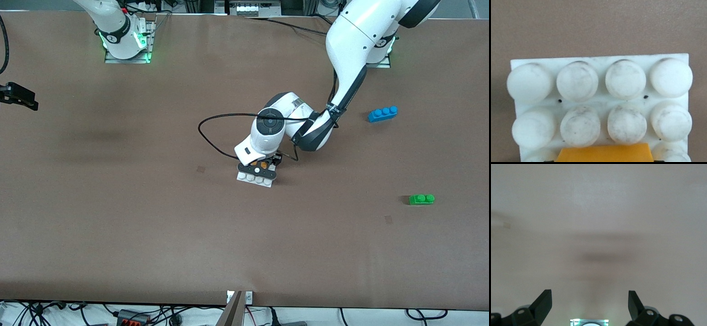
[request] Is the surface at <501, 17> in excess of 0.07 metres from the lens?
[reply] Yes
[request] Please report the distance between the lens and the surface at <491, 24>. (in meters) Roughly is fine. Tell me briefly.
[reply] It's about 0.18 metres away.
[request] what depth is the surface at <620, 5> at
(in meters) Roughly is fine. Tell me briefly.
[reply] The surface at <620, 5> sits about 0.17 metres away.
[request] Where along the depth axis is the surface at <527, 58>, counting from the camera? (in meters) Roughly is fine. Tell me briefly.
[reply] Roughly 0.18 metres.
